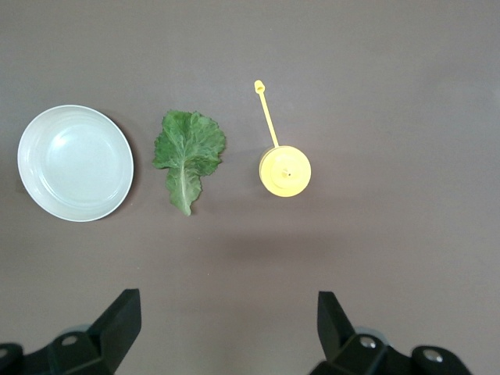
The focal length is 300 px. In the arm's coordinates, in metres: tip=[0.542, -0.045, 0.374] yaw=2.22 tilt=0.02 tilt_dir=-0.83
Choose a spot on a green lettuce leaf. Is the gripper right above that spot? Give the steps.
Green lettuce leaf: at (190, 144)
Where the gripper would land: (248, 197)
Offset right in the picture ≈ -0.096 m
Offset up in the picture ≈ 0.095 m
Picture right, in the arm's axes = (cos(yaw), sin(yaw)) = (cos(2.22), sin(2.22)) = (-0.605, 0.797)
Picture up, in the arm's axes = (-sin(yaw), cos(yaw)) = (-0.797, -0.605)
Move = offset right × picture right + offset up × picture up = -0.096 × (-0.605, 0.797) + 0.095 × (-0.797, -0.605) = (-0.018, -0.134) m
Goal = tip + move = (0.542, -0.045) + (-0.018, -0.134) = (0.524, -0.179) m
Distance to move = √((-0.018)² + (-0.134)²) = 0.135 m
Lined up (within 0.02 m)? 0.135 ≥ 0.02, so no
